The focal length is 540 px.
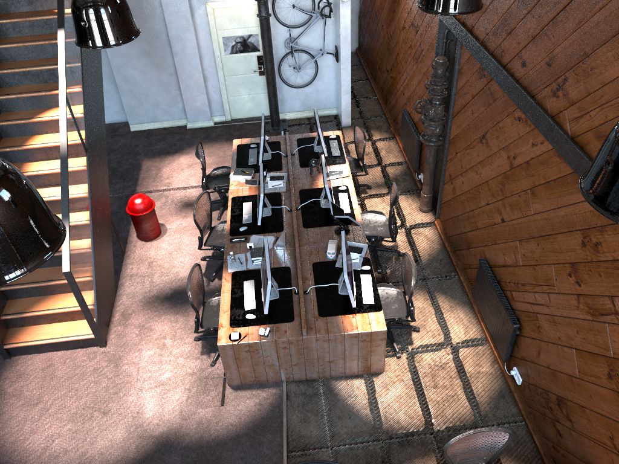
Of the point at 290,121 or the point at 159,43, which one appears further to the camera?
the point at 290,121

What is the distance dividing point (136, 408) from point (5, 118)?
157 inches

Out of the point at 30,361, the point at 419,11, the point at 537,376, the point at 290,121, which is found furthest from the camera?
the point at 290,121

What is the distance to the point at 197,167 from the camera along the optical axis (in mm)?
9364

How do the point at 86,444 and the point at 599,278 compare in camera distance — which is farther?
the point at 86,444

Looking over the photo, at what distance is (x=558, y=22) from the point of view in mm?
4098

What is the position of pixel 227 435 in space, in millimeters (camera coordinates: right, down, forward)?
(-837, 2085, 5479)

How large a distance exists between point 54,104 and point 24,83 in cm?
50

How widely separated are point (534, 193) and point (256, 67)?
660cm

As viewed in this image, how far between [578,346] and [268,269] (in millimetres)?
2876

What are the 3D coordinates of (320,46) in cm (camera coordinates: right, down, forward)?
(20, -337, 973)

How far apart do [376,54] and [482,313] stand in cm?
652

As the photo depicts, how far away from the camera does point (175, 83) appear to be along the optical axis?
1004 cm

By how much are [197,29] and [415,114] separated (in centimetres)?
416

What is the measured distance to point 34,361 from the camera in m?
6.34

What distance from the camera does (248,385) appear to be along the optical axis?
19.5 ft

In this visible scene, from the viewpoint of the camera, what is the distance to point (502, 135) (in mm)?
5329

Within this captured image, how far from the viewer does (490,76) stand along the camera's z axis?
17.9 feet

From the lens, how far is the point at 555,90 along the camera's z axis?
4260 millimetres

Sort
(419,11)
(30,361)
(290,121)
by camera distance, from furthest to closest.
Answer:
1. (290,121)
2. (419,11)
3. (30,361)

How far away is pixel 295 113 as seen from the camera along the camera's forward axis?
10510mm

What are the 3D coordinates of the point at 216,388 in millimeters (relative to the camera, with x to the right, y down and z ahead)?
(-1020, 1724, 5892)

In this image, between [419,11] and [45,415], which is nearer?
[45,415]
